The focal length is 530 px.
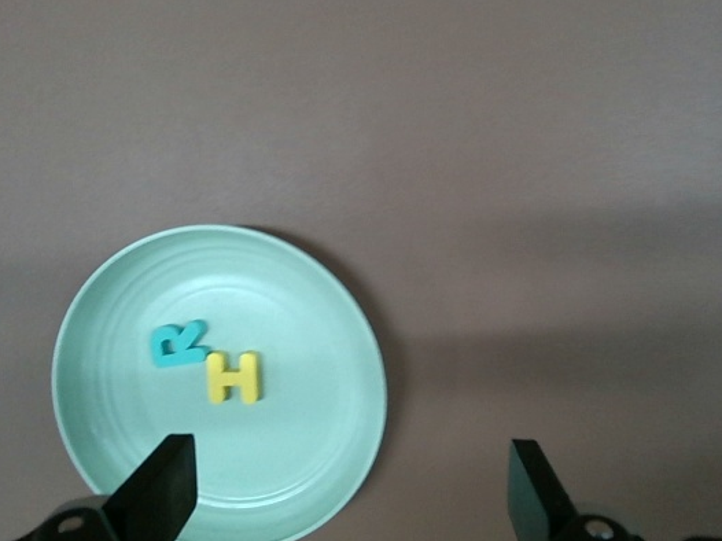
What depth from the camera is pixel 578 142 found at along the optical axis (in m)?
0.302

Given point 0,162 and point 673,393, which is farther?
point 0,162

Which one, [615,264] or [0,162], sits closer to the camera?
[615,264]

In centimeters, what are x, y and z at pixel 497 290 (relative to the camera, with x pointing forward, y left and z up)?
(31.6, -8.2, -1.2)

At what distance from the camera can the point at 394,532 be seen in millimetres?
341

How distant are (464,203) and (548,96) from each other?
78mm

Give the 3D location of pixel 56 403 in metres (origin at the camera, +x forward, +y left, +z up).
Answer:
(0.324, 0.180, -0.079)

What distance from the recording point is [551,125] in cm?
30.2

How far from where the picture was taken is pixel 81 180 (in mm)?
337

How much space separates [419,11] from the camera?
0.996 feet

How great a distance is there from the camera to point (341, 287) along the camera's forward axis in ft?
0.976

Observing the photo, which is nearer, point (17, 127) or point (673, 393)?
point (673, 393)

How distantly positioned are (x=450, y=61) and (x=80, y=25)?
225 mm

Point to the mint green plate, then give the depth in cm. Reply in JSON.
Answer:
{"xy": [345, 342], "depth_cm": 32.0}

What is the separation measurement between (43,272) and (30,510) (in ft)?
0.531

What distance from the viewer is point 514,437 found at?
12.80 inches

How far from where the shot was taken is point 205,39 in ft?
1.046

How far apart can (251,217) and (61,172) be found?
0.408 feet
